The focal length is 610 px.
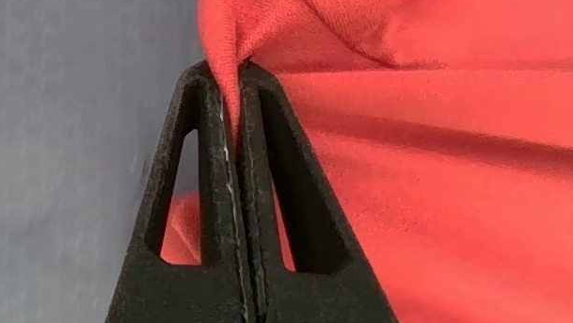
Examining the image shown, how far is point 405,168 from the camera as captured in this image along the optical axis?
16.9cm

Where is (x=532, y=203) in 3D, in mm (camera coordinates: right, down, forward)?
(62, 10, 174)

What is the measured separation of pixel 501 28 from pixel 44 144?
14.4 centimetres

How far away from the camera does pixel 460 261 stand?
0.175 metres

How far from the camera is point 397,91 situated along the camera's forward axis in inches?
6.42

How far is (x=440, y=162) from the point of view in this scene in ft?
0.557

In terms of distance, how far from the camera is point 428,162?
0.556 ft

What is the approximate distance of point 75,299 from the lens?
8.16 inches

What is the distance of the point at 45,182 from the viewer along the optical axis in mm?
201

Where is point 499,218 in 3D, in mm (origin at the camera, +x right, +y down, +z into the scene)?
(53, 14, 173)

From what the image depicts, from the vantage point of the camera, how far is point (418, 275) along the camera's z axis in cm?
17.4

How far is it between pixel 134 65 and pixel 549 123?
0.406ft

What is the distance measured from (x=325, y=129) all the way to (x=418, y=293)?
0.050 meters

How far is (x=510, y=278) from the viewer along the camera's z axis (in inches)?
6.98

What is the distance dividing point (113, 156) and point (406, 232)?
0.096 metres

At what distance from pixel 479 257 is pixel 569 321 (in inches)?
1.21

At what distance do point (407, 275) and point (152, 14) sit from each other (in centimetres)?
11.4

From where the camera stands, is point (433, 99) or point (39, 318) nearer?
point (433, 99)

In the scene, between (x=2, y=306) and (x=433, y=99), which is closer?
(x=433, y=99)

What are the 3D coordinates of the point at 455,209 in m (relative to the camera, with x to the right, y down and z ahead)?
(0.043, 0.012, 0.172)
